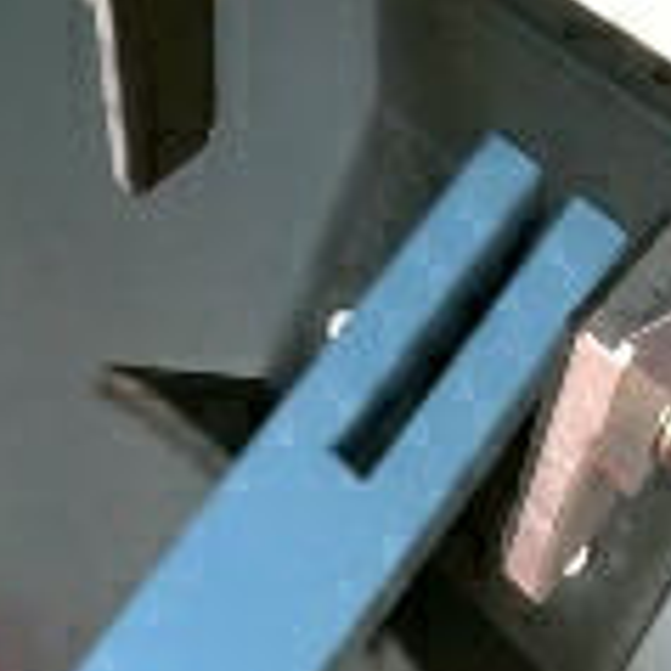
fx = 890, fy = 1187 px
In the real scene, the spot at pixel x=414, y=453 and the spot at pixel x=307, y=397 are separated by 2.6 cm, point to point.
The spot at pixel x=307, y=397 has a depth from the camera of 20.1 cm.
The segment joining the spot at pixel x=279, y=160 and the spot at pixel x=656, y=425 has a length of 18.2 cm.
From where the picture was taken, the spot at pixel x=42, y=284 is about 32.9 cm away.
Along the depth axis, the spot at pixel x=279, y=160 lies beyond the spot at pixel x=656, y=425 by 16.6 cm.
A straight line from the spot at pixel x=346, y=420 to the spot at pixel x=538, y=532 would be 7.2 cm long.
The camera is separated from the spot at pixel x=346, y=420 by 19.8 cm.
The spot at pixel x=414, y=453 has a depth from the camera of 19.3 cm.
